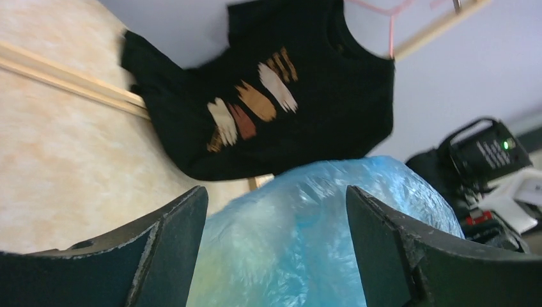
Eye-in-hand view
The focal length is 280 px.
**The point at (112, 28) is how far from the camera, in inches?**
Looks like 23.8 in.

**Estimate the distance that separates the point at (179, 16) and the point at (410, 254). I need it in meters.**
My estimate is 0.756 m.

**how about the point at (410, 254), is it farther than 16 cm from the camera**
No.

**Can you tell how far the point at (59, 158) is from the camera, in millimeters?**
I'd say 400 mm.

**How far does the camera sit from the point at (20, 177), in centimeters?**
Looks like 35.5 cm.

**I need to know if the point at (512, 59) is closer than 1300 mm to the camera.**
Yes.

